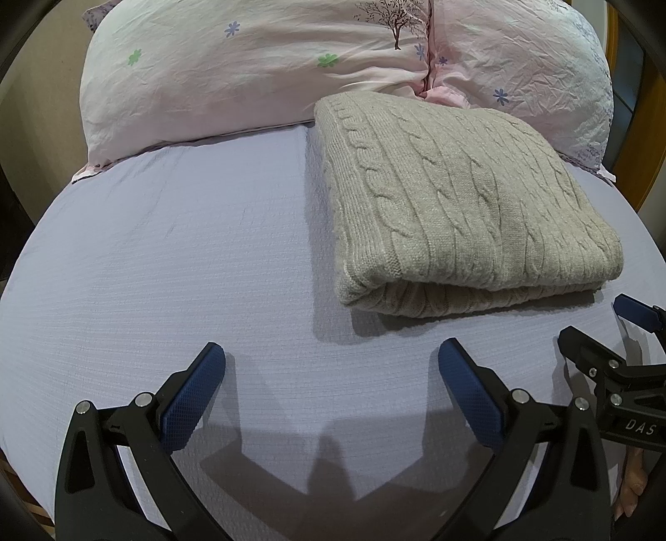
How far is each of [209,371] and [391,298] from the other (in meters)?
0.08

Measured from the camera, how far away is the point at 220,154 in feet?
0.74

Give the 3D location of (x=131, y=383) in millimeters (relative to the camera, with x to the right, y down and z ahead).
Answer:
(-104, 57, 96)

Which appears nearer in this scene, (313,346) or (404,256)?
(404,256)

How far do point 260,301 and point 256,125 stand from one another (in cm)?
23.1

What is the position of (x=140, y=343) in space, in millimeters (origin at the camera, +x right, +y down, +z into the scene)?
(-104, 38, 110)

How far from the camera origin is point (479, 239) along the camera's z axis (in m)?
0.10

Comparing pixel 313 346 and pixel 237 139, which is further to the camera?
pixel 237 139

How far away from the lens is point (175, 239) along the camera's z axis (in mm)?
155

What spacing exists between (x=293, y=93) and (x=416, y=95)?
0.536ft

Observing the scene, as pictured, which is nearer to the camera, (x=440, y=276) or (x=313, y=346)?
(x=440, y=276)

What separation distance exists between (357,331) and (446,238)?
5.8 cm

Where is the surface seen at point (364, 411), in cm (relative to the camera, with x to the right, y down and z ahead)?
(1.4, 5.7, 9.6)

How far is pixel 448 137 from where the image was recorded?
122mm

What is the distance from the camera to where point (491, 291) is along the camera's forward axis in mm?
109

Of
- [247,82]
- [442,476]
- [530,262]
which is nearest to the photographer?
[442,476]

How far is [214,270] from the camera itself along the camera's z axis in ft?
0.46

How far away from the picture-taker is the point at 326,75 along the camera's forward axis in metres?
0.22

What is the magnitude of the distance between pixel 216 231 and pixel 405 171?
0.401 ft

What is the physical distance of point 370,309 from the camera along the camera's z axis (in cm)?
10.5

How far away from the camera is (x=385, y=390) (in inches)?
3.97

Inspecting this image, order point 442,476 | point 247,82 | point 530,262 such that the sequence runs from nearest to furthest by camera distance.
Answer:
point 442,476, point 530,262, point 247,82

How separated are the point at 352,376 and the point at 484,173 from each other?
0.12m
